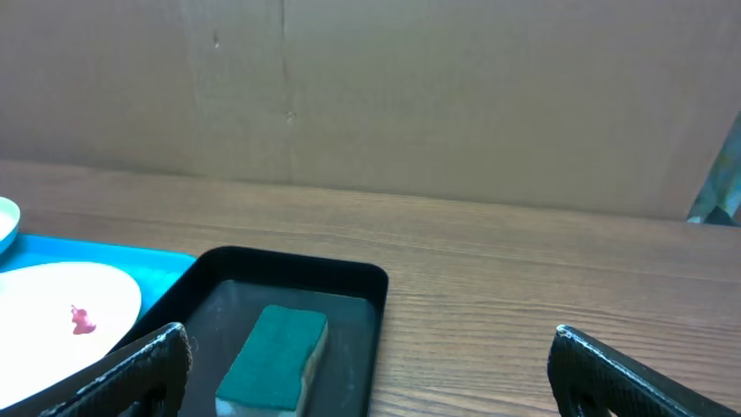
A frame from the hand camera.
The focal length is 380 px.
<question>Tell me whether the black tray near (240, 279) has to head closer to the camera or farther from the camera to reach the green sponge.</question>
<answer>Closer.</answer>
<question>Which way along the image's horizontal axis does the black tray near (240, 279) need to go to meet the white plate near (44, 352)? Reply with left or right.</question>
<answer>Left.</answer>
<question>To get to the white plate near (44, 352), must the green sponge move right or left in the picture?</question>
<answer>Left.</answer>
